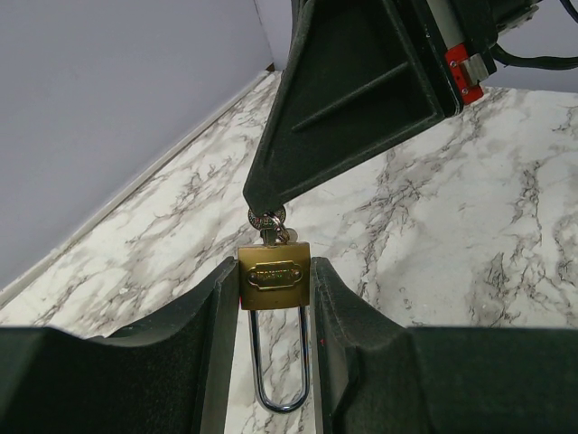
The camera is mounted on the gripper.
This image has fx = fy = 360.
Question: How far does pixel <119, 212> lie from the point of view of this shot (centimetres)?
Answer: 53.0

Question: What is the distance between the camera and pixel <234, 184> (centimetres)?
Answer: 50.5

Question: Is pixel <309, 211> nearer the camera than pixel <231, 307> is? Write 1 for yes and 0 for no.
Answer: 0

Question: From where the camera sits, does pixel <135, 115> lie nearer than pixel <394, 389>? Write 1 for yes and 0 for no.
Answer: 0

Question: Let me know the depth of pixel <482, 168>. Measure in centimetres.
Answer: 41.3

